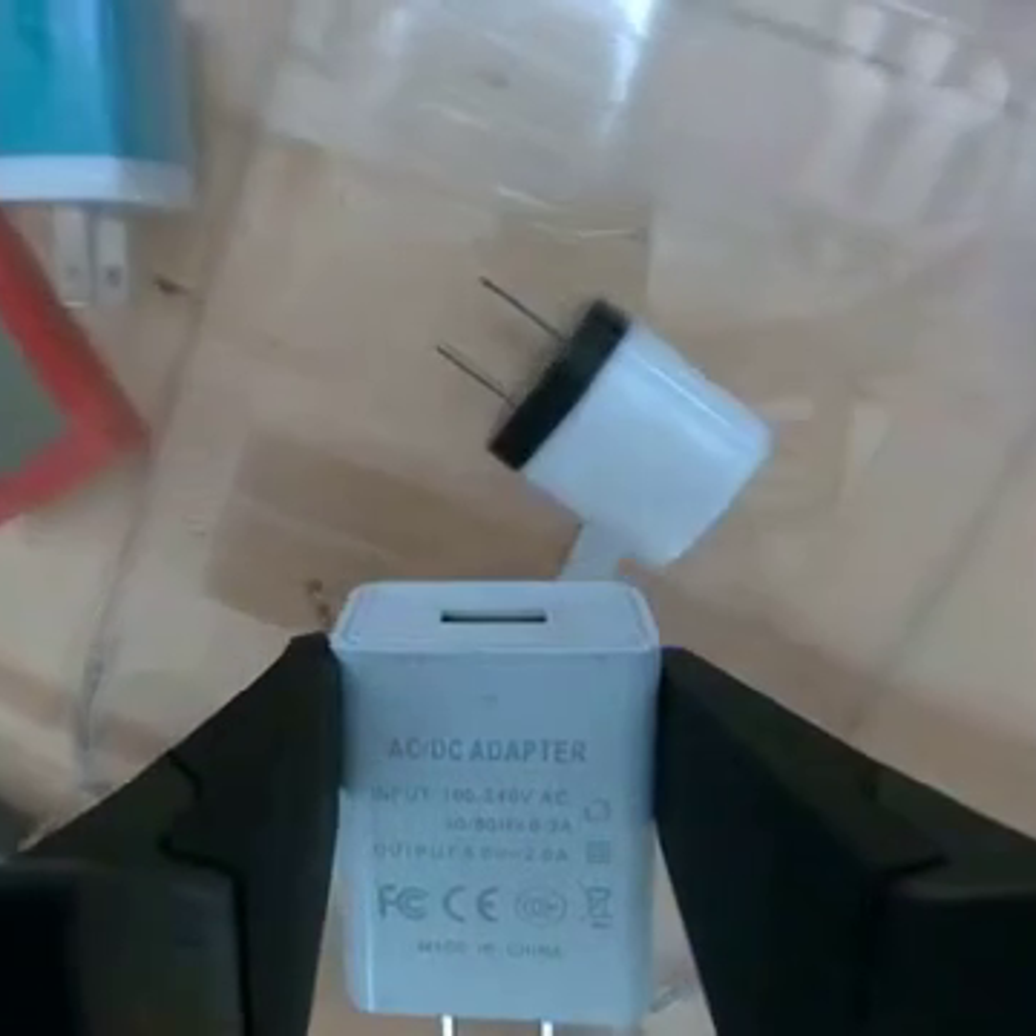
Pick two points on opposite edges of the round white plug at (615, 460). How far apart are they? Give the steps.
True size ≈ 2.7 cm
Endpoints: (574, 512), (691, 366)
Apparent size = √((691 - 574)² + (512 - 366)²) = 187 px
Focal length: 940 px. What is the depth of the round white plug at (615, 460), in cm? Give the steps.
Distance from the camera = focal length × true size / apparent size = 940 × 2.7 / 187 = 13.6 cm
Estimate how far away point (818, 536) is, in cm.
16.9
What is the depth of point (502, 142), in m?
0.160
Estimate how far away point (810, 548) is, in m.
0.170
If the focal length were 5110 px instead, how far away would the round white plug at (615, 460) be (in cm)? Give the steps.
Distance from the camera = focal length × true size / apparent size = 5110 × 2.7 / 187 = 73.8 cm
